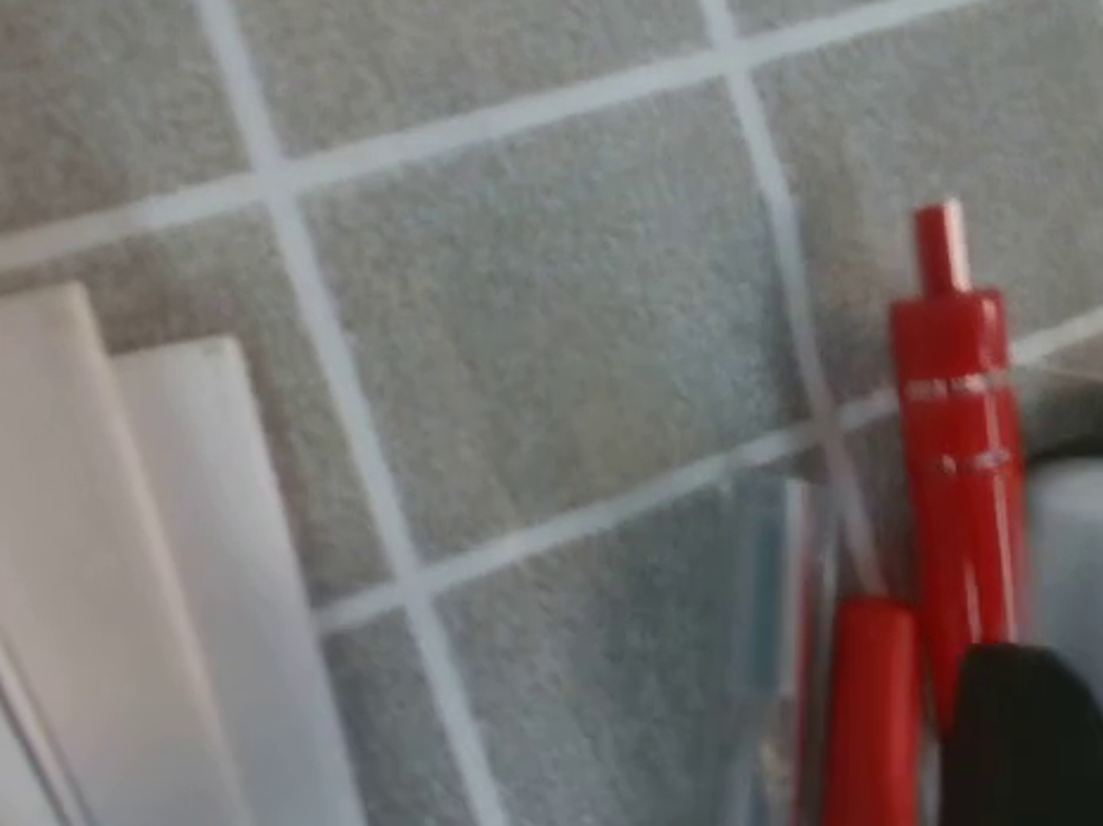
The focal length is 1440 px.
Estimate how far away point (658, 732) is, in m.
0.138
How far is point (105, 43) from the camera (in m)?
0.115
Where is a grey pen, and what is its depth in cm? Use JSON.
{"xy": [772, 670], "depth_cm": 13.9}
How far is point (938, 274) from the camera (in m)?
0.139
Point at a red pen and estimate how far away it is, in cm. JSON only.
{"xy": [961, 447], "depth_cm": 13.7}
